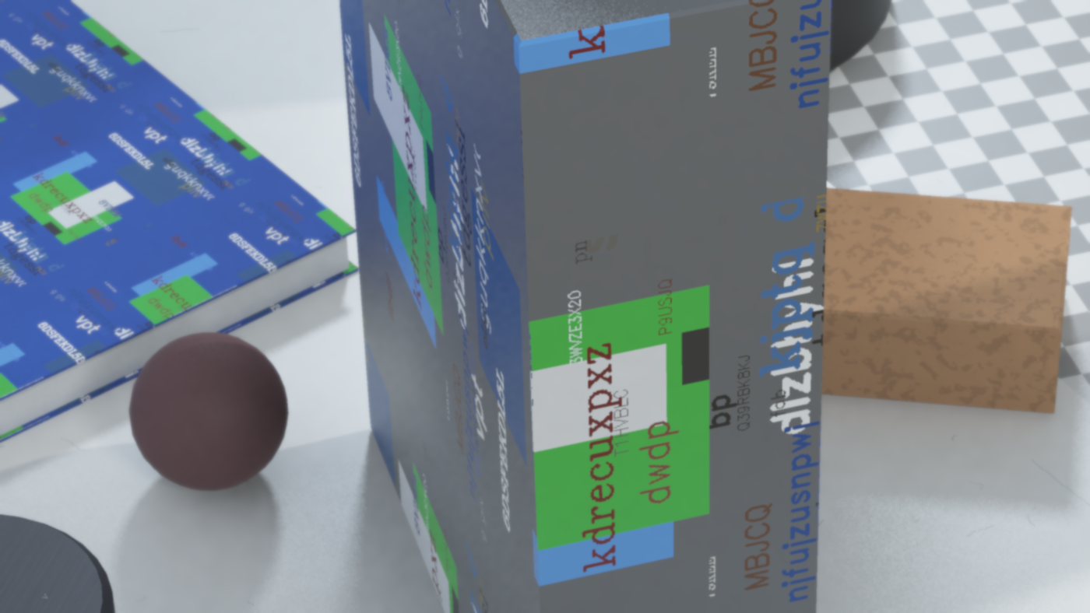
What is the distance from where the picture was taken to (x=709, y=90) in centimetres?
72.0

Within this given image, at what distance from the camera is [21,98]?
1.06 metres

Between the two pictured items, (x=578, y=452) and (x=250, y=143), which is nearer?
(x=578, y=452)

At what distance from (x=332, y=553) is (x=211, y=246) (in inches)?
4.51

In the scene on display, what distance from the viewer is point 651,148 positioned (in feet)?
2.38

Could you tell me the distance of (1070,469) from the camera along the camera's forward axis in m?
0.94

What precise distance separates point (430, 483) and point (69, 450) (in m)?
0.12

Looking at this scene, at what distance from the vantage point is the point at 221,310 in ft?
3.26

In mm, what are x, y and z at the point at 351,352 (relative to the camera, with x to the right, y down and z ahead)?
(-51, 12, 989)

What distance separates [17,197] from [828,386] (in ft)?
0.75

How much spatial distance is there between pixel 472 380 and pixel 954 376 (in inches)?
7.42

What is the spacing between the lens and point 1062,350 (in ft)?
3.23

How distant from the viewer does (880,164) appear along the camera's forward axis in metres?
1.05

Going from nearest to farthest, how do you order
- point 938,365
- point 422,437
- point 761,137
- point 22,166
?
point 761,137 < point 422,437 < point 938,365 < point 22,166

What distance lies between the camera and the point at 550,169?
0.72m

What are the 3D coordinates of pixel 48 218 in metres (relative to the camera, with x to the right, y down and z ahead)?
(-0.134, -0.024, 1.016)

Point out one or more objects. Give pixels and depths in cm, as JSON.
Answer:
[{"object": "ball", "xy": [209, 411], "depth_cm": 92.1}]

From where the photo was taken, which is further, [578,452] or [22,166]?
[22,166]
